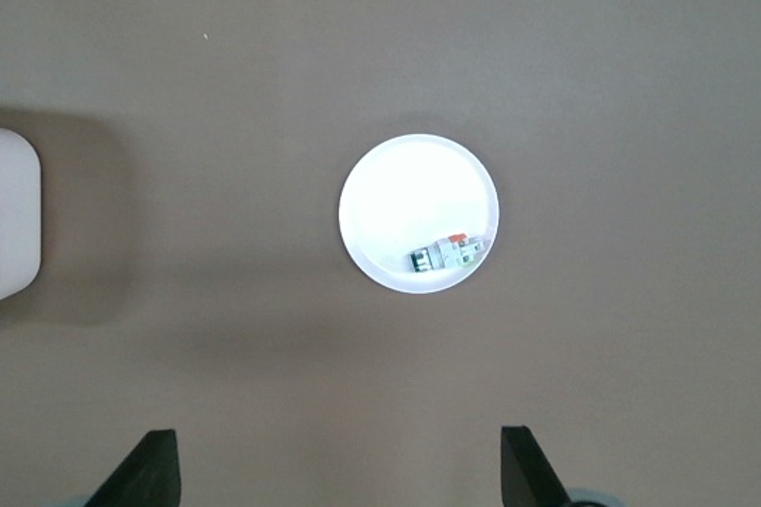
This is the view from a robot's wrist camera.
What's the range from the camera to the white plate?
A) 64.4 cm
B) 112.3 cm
A)
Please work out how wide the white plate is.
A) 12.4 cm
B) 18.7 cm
B)
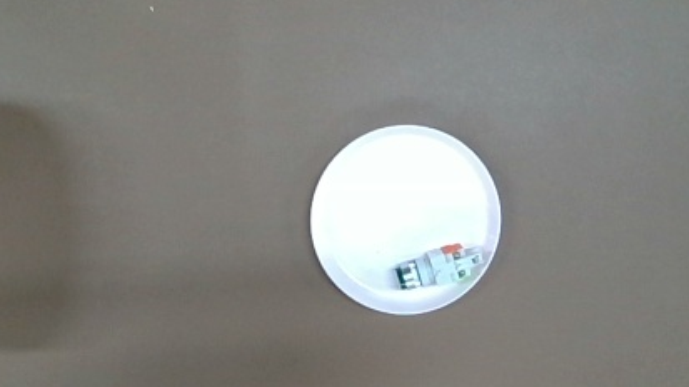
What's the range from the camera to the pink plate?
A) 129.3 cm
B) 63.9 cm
B)
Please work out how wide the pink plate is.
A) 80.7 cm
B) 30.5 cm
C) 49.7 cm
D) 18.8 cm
D)
